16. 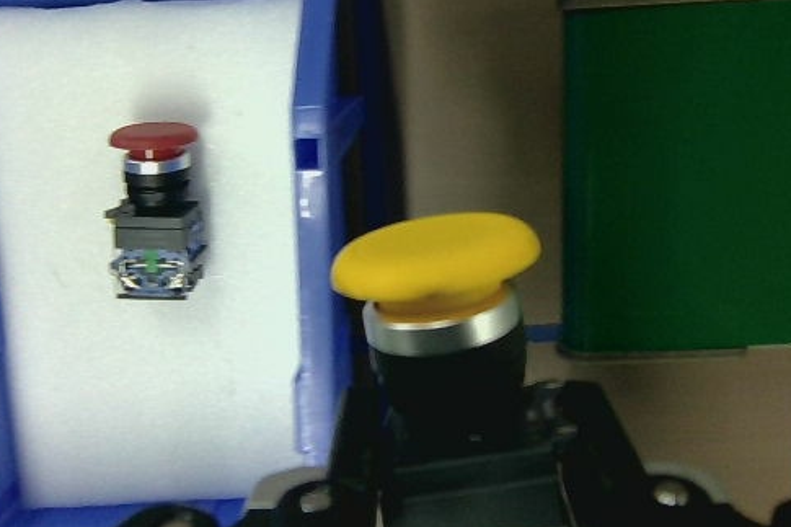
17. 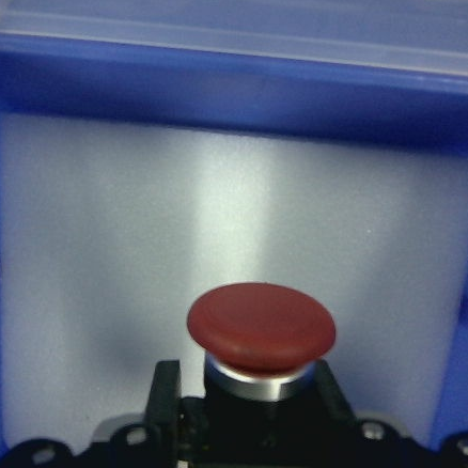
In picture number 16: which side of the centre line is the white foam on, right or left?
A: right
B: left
B
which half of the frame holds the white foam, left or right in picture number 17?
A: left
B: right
A
